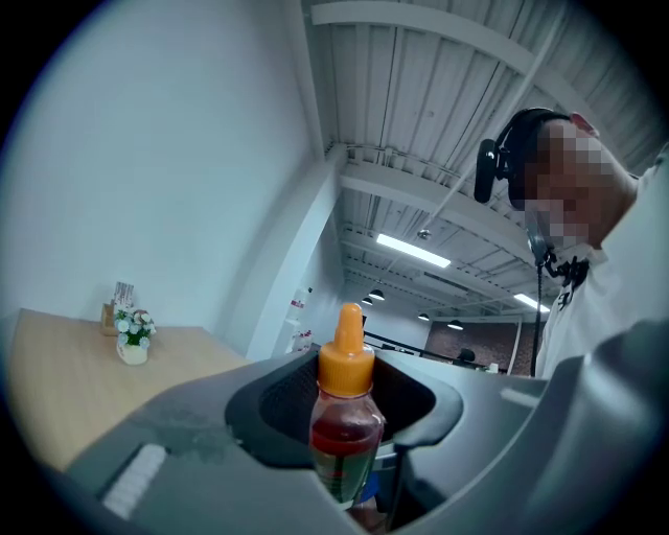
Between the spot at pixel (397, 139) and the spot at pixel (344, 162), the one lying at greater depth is the spot at pixel (344, 162).
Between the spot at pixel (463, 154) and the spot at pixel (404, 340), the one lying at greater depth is the spot at pixel (404, 340).
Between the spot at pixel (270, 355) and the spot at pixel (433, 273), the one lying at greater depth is the spot at pixel (433, 273).
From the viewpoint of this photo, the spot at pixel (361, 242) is 345 centimeters away.
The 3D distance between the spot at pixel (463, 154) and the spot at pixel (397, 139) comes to 72 centimeters.
